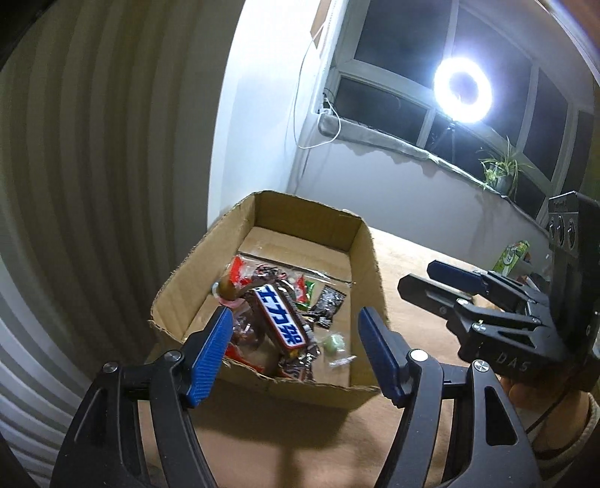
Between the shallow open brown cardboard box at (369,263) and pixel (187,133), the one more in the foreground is pixel (187,133).
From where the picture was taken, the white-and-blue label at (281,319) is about 0.163 m away.
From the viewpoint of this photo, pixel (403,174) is 0.759 m away.
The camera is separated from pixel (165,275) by 0.286 m.
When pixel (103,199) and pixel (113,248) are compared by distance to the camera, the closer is pixel (103,199).
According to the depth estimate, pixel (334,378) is 0.176 m from the camera.
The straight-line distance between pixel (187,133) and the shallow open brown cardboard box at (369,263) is 0.235 m.
